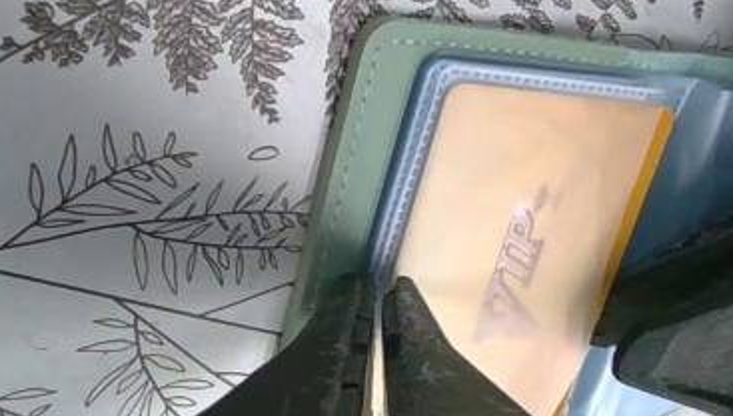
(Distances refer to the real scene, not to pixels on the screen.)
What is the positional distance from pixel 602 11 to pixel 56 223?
10.4 centimetres

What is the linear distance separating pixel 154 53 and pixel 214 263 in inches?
1.45

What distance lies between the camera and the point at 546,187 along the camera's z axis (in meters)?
0.162

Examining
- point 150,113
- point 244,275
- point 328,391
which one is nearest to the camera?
point 328,391

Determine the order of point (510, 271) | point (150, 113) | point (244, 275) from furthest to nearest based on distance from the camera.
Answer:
point (510, 271), point (244, 275), point (150, 113)

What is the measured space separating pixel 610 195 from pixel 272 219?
0.244 ft

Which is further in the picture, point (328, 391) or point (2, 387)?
point (2, 387)

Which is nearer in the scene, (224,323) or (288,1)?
(288,1)

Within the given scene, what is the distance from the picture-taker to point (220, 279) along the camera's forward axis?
0.136 m

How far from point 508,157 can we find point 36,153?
8.0 centimetres

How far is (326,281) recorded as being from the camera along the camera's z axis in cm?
14.7

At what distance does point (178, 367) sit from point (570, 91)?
83 millimetres

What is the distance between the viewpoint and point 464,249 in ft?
0.515

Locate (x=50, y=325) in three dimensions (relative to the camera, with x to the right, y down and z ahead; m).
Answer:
(-0.044, 0.016, 0.121)

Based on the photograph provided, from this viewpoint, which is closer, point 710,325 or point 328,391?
point 328,391

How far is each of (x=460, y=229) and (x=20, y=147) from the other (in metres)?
0.077

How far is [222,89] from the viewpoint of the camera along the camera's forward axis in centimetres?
11.9

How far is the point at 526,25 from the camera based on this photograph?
0.489ft

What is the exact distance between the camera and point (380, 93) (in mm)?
134

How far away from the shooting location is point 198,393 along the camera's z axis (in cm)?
14.5

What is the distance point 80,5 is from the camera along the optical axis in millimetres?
102

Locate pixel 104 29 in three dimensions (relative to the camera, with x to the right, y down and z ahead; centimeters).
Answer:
(-3.2, -2.2, 10.5)

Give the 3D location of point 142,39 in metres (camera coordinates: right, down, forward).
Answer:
(-0.028, -0.021, 0.109)
